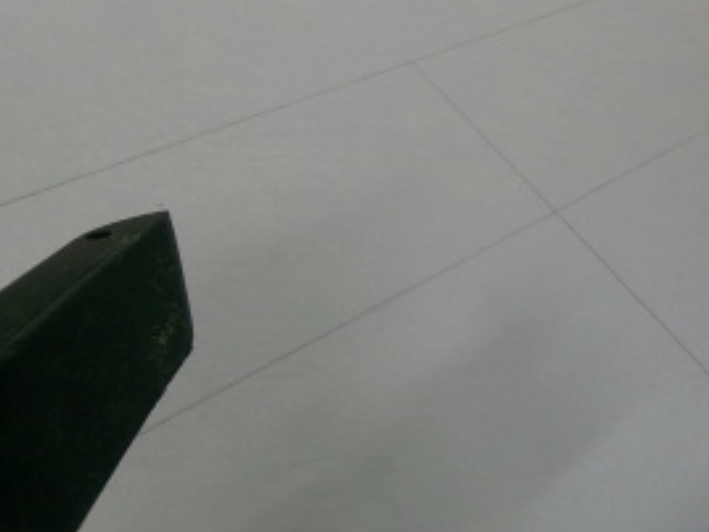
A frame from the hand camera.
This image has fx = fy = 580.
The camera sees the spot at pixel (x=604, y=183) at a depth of 206 millimeters.
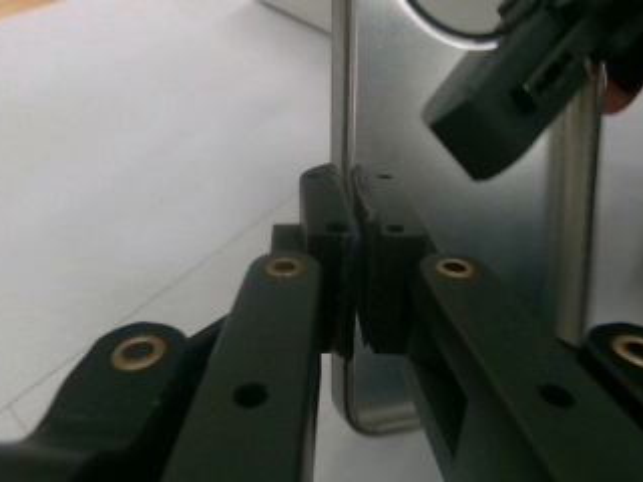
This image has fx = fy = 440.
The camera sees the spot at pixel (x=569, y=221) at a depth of 144 millimeters.
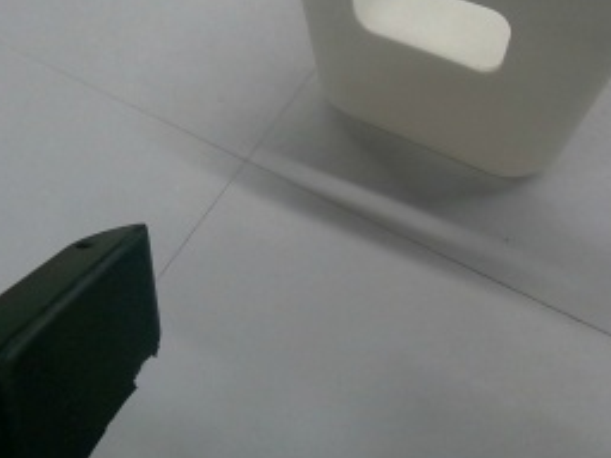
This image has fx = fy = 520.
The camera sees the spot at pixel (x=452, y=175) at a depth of 178 millimeters.
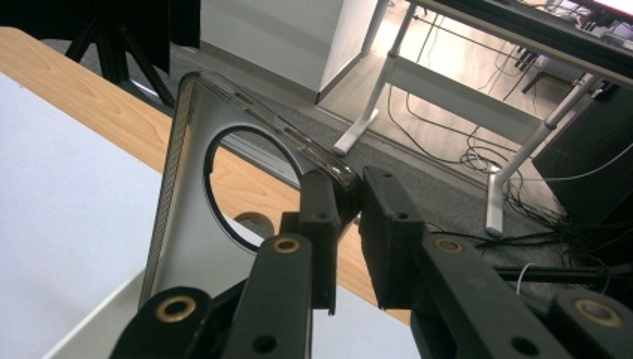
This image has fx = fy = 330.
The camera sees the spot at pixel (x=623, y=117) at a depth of 1259 millimeters.
